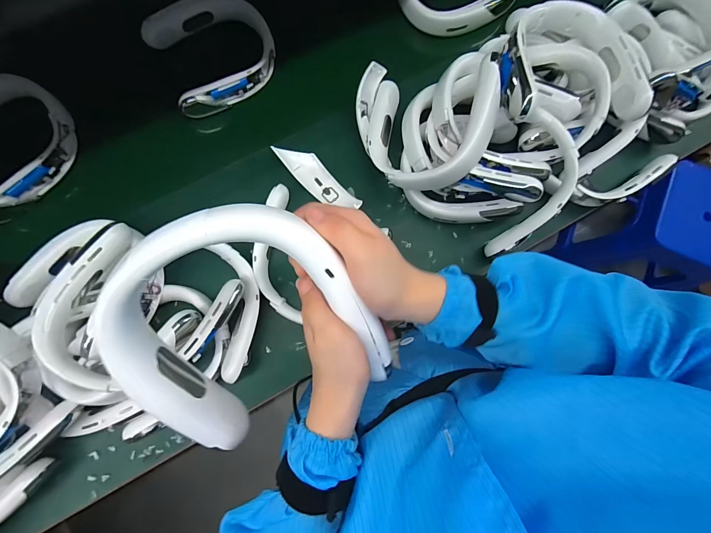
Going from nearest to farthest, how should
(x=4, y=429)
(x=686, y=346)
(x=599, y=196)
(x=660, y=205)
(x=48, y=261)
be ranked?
(x=686, y=346) < (x=4, y=429) < (x=48, y=261) < (x=599, y=196) < (x=660, y=205)

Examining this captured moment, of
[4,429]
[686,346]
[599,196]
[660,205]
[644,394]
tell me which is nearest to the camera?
[644,394]

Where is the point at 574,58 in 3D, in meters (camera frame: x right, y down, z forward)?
(0.342, -0.326, 0.518)

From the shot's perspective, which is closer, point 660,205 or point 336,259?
point 336,259

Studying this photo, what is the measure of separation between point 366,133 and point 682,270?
4.478 feet

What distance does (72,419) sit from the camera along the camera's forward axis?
46.2cm

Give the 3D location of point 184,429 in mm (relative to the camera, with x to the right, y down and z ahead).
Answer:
(-140, 134, 271)

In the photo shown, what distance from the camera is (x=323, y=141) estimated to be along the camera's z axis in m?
0.631

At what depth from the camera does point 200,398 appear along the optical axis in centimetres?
28.5

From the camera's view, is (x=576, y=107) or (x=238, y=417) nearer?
(x=238, y=417)

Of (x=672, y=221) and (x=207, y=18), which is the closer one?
(x=207, y=18)

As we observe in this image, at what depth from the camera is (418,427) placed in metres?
0.290

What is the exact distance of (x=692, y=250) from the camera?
1.075 meters

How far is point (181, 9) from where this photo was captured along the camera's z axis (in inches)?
22.93

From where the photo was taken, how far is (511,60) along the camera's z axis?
1.596ft

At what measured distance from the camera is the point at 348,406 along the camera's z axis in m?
0.245

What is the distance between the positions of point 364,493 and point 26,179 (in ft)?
2.229

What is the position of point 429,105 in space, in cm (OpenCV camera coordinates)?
(11.9, -26.1, 53.6)

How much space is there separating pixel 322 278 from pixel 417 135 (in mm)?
395

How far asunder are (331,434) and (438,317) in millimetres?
118

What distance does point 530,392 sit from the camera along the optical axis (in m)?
0.227

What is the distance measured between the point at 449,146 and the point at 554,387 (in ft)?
1.369

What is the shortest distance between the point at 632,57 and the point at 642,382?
0.557 meters
